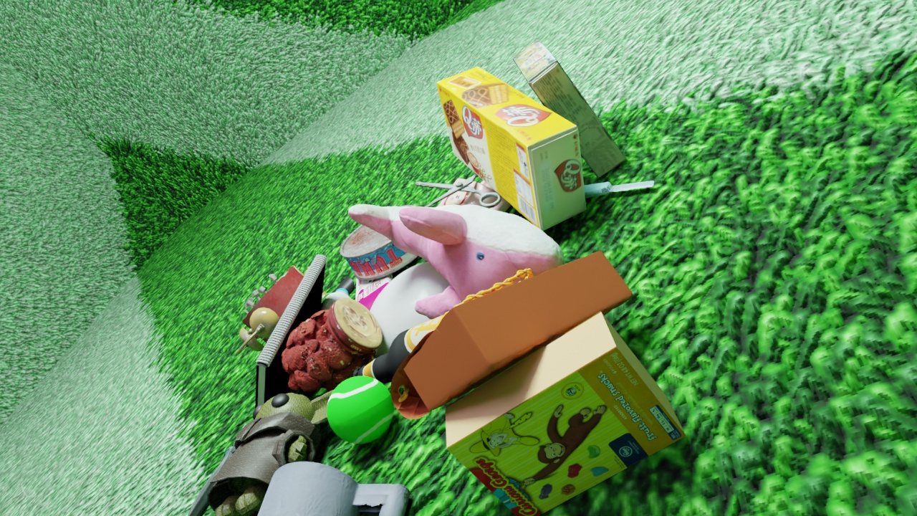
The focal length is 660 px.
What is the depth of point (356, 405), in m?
0.614
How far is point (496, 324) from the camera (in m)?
0.467
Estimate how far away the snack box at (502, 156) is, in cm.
76.9
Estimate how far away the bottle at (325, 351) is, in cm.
74.9
